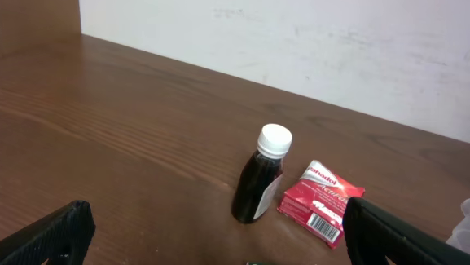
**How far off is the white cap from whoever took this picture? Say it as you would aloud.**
twenty-four centimetres

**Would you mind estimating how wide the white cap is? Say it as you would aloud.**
three centimetres

